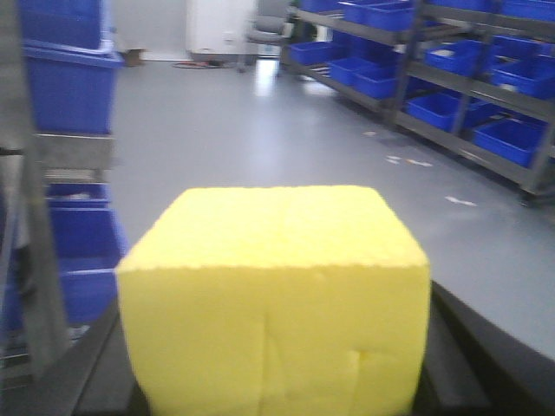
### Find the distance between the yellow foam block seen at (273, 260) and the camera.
7.4 centimetres

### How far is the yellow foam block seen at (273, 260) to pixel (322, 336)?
1.7 centimetres

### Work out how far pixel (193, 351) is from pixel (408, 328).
3.9 centimetres

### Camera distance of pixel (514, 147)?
262.9 centimetres

